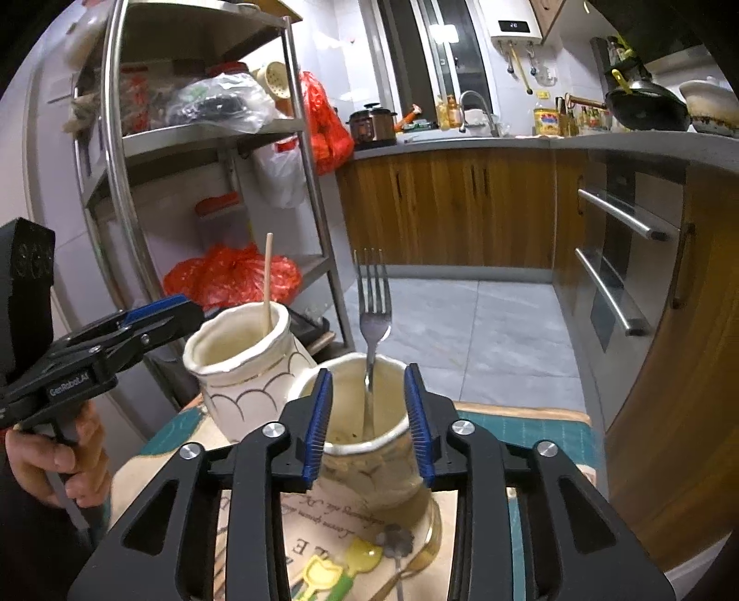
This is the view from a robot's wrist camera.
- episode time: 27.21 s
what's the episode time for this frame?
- The episode time is 27.21 s.
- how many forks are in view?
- There is one fork in view.
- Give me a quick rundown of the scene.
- It's a kitchen with brown cabinets along a grey counter, a metal shelving rack on the left and a light tiled floor. In the foreground, black grippers are working over a table with cream-coloured containers and some utensils.
- Find the depth of pixel <504, 86>. Use inches.
- Around 51.5 inches.
- need distance pixel <393, 222> to the metal fork near <373, 319>
Use inches.
- Around 58.2 inches, point to point.
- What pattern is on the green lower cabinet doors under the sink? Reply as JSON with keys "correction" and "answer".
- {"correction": "The cabinet doors under the sink are brown, not green.", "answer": "wood grain"}
- Verify: pixel <435, 275> has smaller depth from the camera than the metal fork near <373, 319>. Return a boolean.
- false
- is pixel <204, 211> behind pixel <498, 203> depth-wise
Return a boolean.
- false
